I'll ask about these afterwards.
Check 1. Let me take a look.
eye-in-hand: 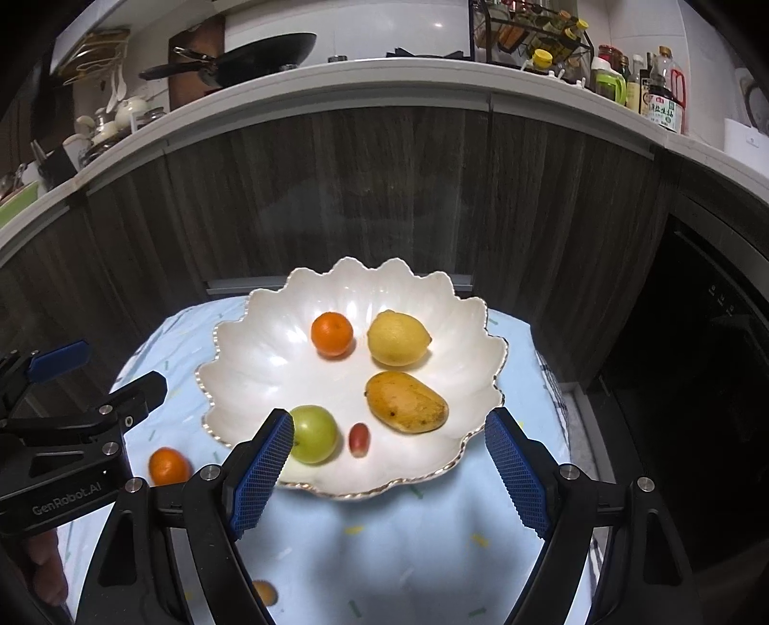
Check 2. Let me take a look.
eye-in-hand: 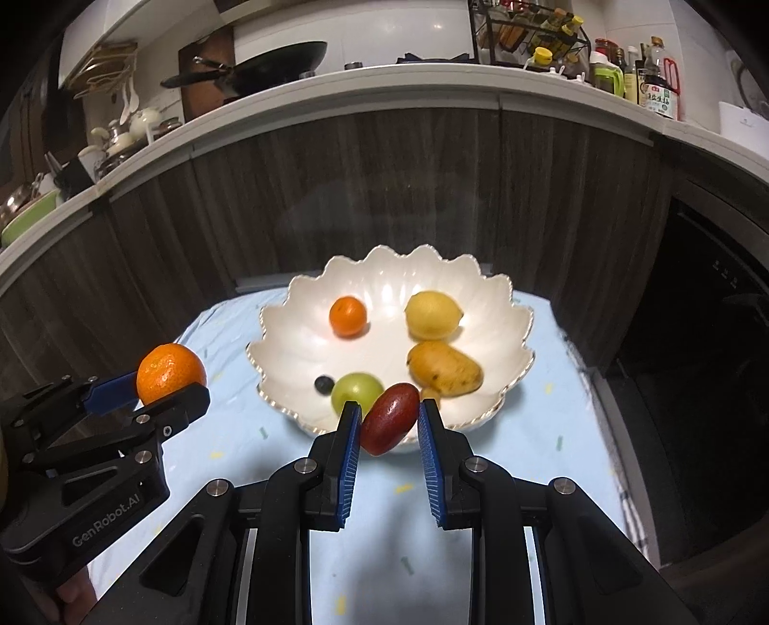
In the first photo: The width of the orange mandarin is 4.6 centimeters.
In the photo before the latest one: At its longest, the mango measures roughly 7.4 centimeters.
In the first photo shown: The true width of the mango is 4.8 centimeters.
